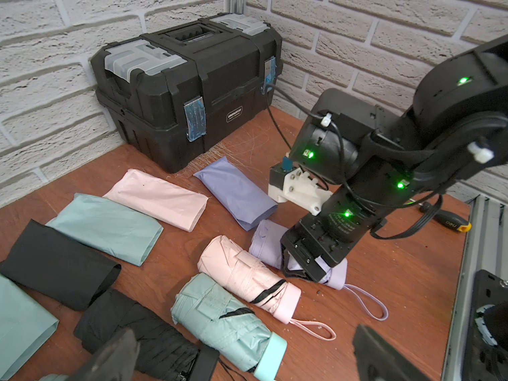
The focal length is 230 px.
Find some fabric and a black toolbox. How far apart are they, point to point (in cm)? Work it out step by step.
Fabric: pixel (47, 263), depth ≈ 32.8 cm
Black toolbox: pixel (181, 78), depth ≈ 38.3 cm
Offset across the image ≈ 33.2 cm
Depth offset = 38.3 − 32.8 = 5.5 cm
Total distance = √(offset across the image² + depth offset²) = √(33.2² + 5.5²) = 33.7 cm
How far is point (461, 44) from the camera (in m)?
0.409
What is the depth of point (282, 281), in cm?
33.7
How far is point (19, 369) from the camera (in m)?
0.274
